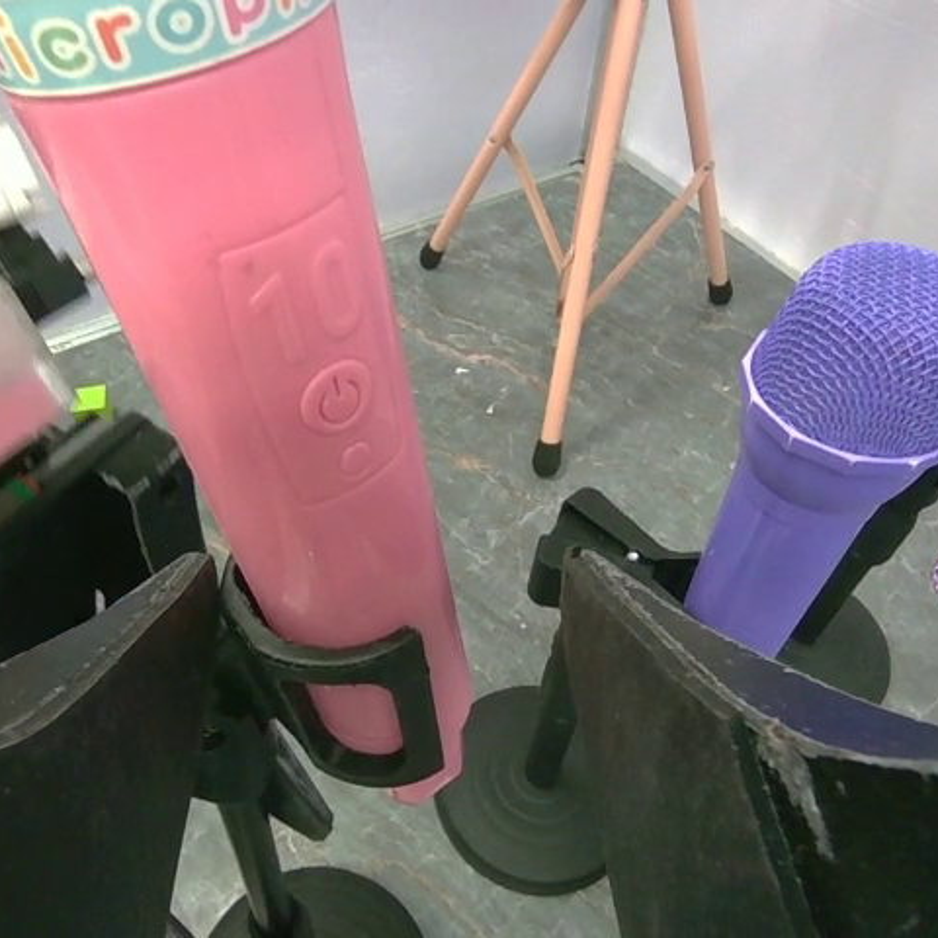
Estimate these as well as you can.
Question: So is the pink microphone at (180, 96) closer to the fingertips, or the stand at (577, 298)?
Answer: pink microphone

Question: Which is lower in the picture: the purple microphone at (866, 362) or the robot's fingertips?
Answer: the robot's fingertips

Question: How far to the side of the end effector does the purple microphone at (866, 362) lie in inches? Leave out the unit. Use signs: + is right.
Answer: +3.9

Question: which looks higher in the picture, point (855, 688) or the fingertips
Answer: the fingertips

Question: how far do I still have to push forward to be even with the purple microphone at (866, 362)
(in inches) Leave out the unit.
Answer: 1.9

